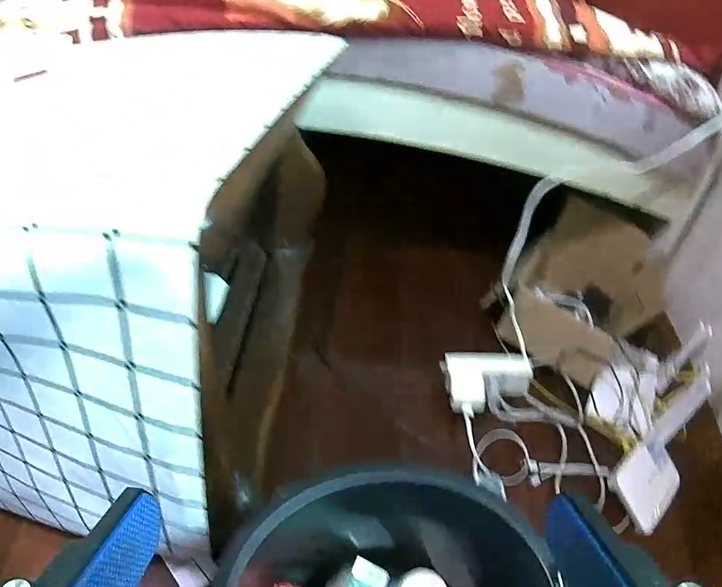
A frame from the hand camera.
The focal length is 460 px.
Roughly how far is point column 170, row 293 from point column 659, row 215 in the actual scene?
36.2 in
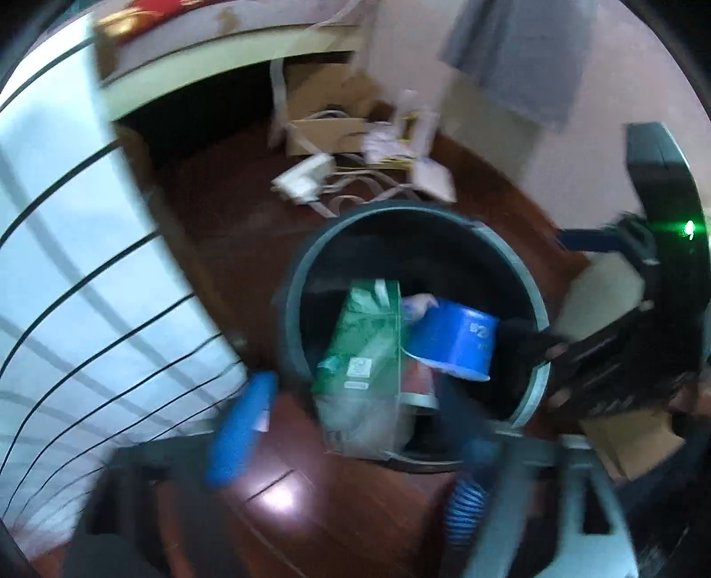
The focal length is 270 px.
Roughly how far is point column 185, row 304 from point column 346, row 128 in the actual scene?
25.9 in
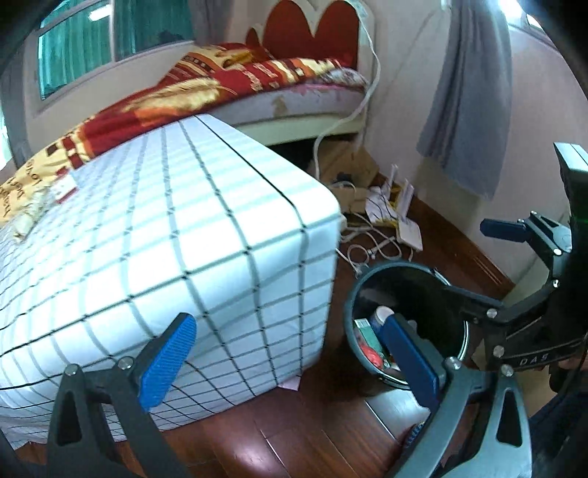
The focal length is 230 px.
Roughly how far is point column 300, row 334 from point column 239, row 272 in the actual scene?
6.0 in
